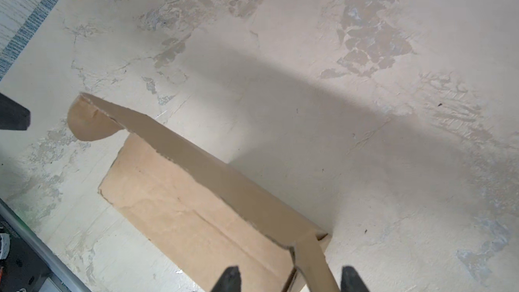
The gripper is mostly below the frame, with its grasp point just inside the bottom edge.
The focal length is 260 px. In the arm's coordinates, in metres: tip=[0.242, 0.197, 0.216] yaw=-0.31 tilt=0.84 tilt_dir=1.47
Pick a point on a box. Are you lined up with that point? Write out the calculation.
Box: pixel (202, 211)
Spot straight below the gripper: (330, 253)
Gap right in the picture ≈ -0.068 m
Gap up in the picture ≈ 0.031 m
Picture right, in the arm's axes = (cos(yaw), sin(yaw)) = (cos(-0.31), sin(-0.31)) = (0.952, -0.305)
Picture up, in the arm's axes = (-sin(yaw), cos(yaw)) = (0.305, 0.952)
Move = gap right × picture right + gap up × picture up = -0.068 × (0.952, -0.305) + 0.031 × (0.305, 0.952) = (-0.055, 0.050) m
New position = tip + move = (0.242, 0.197) + (-0.055, 0.050) = (0.187, 0.247) m
Distance to move = √((-0.055)² + 0.050²) = 0.074 m
Lined up (within 0.02 m)? 0.074 ≥ 0.02, so no
